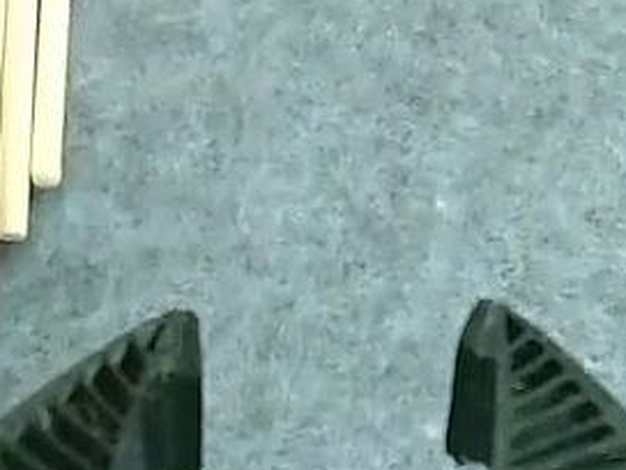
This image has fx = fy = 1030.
The depth of the spot at pixel (180, 383) is 11.5 centimetres.
Checking the spot at pixel (456, 180) against the spot at pixel (116, 466), the one with less depth is the spot at pixel (116, 466).
The spot at pixel (291, 130) lies at a distance from the spot at pixel (505, 44) of about 5.2 centimetres.
